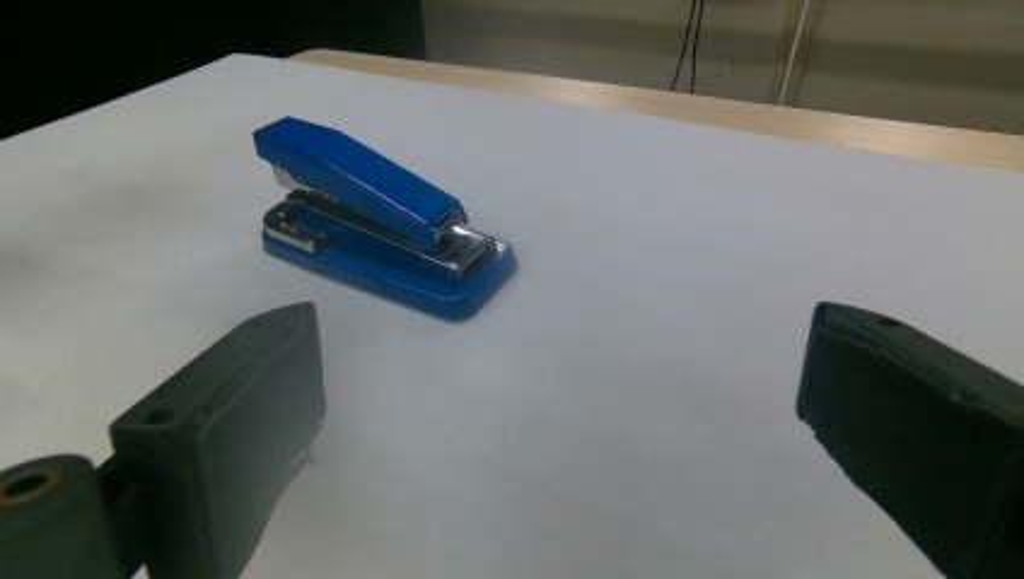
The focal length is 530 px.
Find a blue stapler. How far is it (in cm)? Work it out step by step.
Location: (368, 225)
Edge pixels: (351, 283), (398, 167)
Size in pixels = sqrt((398 - 351)^2 + (283 - 167)^2) = 125 px
Actual size: about 5.7 cm
Distance from the camera = focal length * actual size / size in pixels = 530 * 5.7 / 125 = 24.2 cm
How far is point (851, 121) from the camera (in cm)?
38.0
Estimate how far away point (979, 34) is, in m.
1.068
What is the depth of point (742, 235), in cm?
25.2
